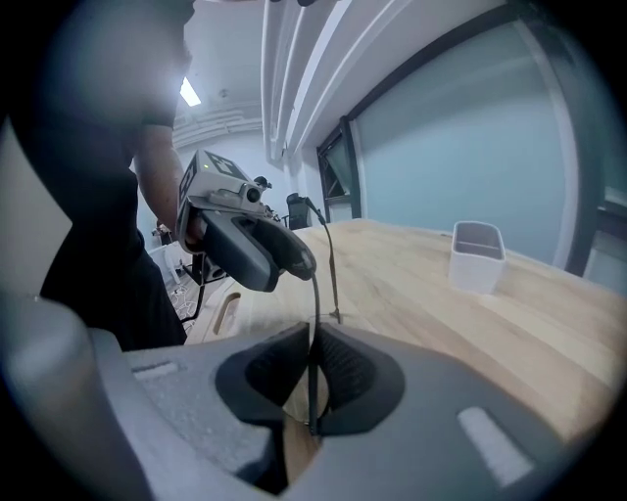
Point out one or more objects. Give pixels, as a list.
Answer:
- white box (477, 257)

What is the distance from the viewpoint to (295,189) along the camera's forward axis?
2.938m

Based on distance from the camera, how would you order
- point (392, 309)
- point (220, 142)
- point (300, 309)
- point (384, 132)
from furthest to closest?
point (220, 142), point (384, 132), point (300, 309), point (392, 309)

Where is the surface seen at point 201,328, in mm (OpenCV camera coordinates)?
(-183, 129, 189)

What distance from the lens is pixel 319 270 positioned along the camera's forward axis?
341 mm

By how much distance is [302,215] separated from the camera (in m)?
2.437

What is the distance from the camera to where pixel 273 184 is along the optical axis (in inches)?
121.07

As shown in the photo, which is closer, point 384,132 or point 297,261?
point 297,261

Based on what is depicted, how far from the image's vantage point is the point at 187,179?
12.7cm

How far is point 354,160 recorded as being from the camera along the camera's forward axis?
1431 mm

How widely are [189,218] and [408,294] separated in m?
0.308

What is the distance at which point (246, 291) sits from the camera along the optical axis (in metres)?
0.294

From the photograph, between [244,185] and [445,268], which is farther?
[445,268]

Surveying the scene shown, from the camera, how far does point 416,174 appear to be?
2.773 ft

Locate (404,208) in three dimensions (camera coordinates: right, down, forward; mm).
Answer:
(716, -322, 1050)

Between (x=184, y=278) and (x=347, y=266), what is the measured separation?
133.99 inches

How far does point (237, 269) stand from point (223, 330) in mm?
166

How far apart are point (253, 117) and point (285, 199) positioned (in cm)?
187.7
